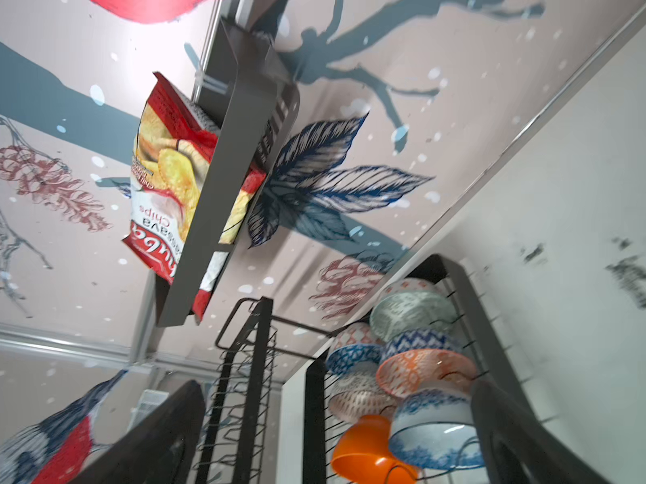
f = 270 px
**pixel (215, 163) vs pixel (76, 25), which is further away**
pixel (76, 25)

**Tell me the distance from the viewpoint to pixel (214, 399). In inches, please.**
19.0

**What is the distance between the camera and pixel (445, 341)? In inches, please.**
11.8

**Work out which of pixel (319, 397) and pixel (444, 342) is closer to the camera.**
pixel (444, 342)

